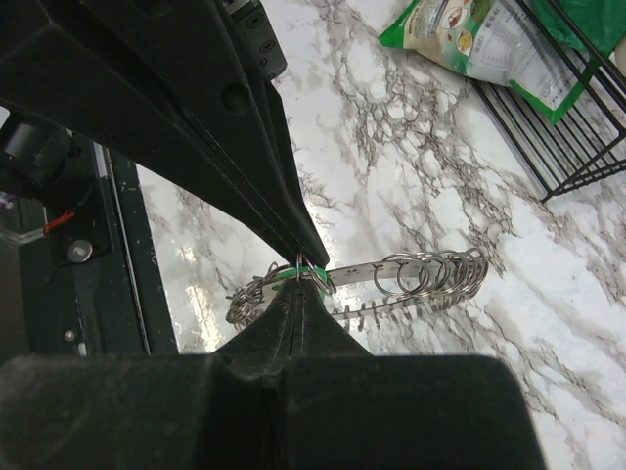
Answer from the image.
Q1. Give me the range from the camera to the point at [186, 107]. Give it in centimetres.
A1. I'd estimate 10 centimetres.

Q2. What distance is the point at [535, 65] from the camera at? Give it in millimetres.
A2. I'd say 430 millimetres.

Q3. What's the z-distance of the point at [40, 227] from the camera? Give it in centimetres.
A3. It's about 49 centimetres away.

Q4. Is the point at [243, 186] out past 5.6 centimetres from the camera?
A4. Yes.

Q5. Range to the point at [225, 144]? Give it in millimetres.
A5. The camera is 113 millimetres from the point at [225, 144].

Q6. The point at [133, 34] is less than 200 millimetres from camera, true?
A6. Yes.

